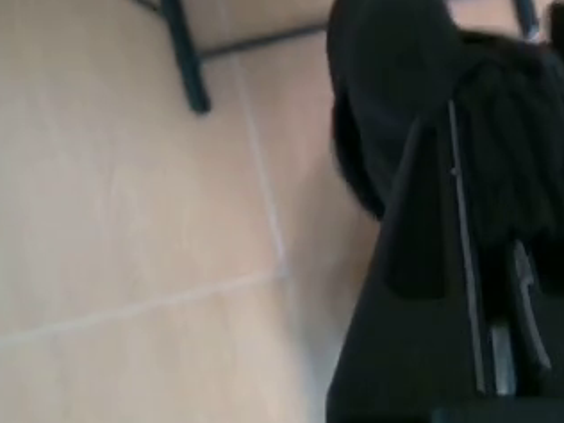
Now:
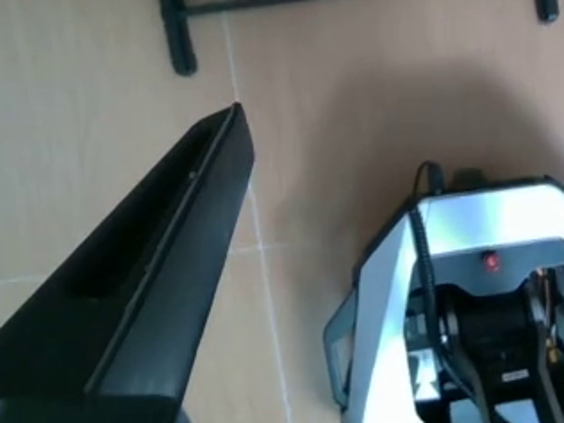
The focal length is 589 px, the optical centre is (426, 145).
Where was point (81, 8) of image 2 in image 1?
[99, 61]
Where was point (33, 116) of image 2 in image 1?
[60, 167]
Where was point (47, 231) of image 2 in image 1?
[81, 275]
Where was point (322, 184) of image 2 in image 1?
[339, 203]
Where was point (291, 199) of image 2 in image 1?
[312, 220]
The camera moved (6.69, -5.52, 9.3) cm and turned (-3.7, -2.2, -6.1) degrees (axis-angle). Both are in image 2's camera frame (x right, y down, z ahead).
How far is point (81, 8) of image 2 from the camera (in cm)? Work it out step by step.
In image 1: (99, 61)
Lens distortion: small
Without the rotation = (99, 61) rotated by (3.7, 2.2, 6.1) degrees = (137, -9)
Disparity in x = 137 - 81 = 56 px
Pixels from centre = 137 - 426 = -289 px
Depth = (focal length * move right - pixels from centre * move ahead) / disparity = (589 * 6.69 - (-289) * 9.3) / 56 = (3940.41 - (-2687.7)) / 56 = 6628.11 / 56 = 118.4 cm
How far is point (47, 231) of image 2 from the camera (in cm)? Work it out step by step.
In image 1: (81, 275)
Lens distortion: small
Without the rotation = (81, 275) rotated by (3.7, 2.2, 6.1) degrees = (105, 198)
Disparity in x = 105 - 47 = 58 px
Pixels from centre = 105 - 426 = -321 px
Depth = (focal length * move right - pixels from centre * move ahead) / disparity = (589 * 6.69 - (-321) * 9.3) / 58 = (3940.41 - (-2985.3)) / 58 = 6925.71 / 58 = 119.4 cm
